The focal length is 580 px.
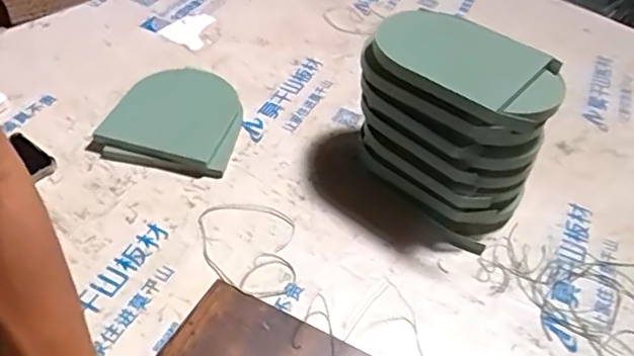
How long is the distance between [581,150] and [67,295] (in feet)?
2.27

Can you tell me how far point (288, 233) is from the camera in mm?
658

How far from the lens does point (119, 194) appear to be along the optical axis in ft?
2.21

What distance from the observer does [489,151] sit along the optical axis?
1.988 ft

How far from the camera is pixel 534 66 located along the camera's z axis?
652 mm

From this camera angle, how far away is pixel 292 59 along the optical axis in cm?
90.8

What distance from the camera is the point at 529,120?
1.848 feet

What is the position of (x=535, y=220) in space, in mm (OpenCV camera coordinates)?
(260, 51, 688)

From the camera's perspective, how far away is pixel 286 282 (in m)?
0.60

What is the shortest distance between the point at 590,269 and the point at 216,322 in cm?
41.7

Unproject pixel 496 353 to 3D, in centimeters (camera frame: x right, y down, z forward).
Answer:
(17.7, 17.3, 57.1)

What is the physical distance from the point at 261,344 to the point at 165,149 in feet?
0.93

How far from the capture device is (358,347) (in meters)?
0.57

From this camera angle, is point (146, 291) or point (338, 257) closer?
point (146, 291)

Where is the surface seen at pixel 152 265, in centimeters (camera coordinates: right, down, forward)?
(-17.2, 9.2, 60.6)

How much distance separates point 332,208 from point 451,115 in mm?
184

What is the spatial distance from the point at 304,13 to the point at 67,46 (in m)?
0.40

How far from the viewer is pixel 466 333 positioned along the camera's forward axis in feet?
1.93

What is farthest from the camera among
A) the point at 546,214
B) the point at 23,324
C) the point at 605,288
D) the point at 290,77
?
the point at 290,77

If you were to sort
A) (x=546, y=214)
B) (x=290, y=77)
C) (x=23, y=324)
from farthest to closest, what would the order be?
1. (x=290, y=77)
2. (x=546, y=214)
3. (x=23, y=324)

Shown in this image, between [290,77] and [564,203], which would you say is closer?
[564,203]

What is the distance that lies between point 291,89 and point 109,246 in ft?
1.20

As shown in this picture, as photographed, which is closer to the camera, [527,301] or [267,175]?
[527,301]
